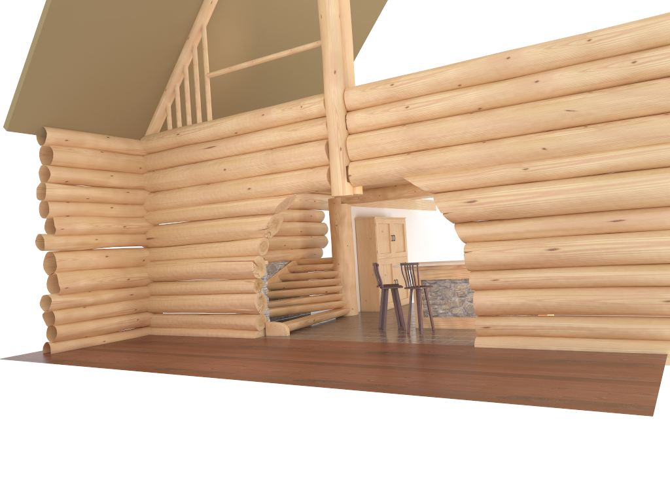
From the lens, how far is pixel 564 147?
8.30m

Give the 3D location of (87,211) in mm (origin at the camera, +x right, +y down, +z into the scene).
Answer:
(-5075, -811, 11890)

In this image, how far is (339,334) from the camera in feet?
37.0

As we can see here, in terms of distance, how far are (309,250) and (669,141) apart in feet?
30.4

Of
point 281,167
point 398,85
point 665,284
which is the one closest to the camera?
point 665,284

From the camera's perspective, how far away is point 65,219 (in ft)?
37.6

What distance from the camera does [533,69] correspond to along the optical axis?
8.62 meters

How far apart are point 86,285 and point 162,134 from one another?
11.9 ft

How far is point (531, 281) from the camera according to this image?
28.3ft

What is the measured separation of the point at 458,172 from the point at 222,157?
5.16m

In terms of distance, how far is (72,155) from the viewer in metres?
11.6

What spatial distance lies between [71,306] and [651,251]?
33.6 ft

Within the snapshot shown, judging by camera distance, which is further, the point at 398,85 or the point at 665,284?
the point at 398,85

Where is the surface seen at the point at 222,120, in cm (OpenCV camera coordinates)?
(-230, -266, 1182)

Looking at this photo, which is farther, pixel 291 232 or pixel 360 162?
pixel 291 232

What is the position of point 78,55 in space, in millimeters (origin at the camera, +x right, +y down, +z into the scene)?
(-4778, -3655, 10823)

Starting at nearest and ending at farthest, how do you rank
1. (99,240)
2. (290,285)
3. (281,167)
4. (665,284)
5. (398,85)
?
(665,284) < (398,85) < (281,167) < (99,240) < (290,285)

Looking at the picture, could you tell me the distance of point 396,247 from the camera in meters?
15.7

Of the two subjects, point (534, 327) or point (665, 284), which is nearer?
point (665, 284)

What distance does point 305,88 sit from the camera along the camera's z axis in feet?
53.2

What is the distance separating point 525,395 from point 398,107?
543 centimetres

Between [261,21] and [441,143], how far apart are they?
255 inches

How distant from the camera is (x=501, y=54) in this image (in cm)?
878
